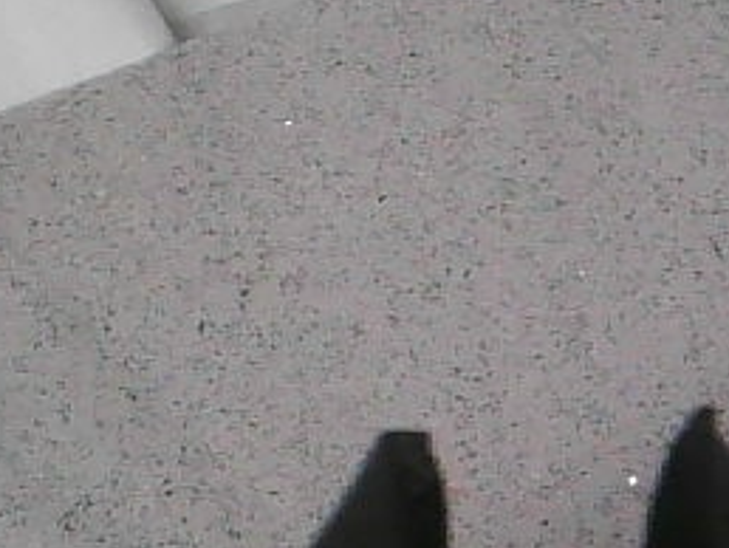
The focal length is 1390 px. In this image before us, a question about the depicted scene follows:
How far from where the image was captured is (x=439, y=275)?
1.685ft

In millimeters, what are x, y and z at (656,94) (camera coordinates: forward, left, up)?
(529, -113, 69)

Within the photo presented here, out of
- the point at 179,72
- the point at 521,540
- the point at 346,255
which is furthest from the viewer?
the point at 179,72

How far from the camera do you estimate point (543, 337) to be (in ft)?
1.615

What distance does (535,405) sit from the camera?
0.481 metres

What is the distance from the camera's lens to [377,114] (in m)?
0.554

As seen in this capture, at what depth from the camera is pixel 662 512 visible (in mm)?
119

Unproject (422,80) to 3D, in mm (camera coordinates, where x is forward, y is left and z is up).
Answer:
(557, -23, 78)

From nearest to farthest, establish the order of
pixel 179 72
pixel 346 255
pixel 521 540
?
pixel 521 540 → pixel 346 255 → pixel 179 72

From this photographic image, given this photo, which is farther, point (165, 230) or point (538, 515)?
point (165, 230)

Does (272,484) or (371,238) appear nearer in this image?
(272,484)

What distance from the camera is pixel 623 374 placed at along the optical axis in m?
0.479

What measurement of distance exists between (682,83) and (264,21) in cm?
17.9

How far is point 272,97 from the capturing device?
56.9 cm

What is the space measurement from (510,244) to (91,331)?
0.157m

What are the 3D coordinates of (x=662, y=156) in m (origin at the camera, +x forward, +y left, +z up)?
(0.516, -0.112, 0.044)

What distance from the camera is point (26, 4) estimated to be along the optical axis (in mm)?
548

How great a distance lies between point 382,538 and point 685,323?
394mm

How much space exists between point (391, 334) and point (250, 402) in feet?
0.178

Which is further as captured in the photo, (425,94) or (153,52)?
(153,52)

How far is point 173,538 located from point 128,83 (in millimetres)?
197

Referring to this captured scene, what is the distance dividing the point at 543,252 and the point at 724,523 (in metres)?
0.405

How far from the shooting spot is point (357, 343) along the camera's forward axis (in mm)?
509
